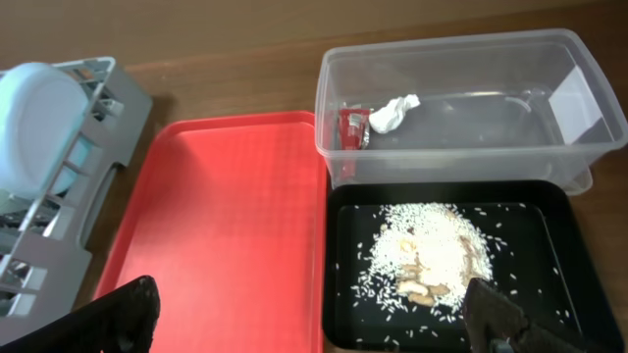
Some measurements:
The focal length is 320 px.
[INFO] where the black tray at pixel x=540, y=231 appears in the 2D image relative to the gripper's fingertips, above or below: above
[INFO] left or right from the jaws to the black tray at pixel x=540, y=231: right
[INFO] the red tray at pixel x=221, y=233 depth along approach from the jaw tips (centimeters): 29.6
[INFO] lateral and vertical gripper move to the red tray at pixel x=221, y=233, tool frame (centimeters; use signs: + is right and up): (-12.7, -18.5)
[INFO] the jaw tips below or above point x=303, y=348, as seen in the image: above
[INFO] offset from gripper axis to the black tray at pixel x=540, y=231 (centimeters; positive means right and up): (26.8, -14.3)
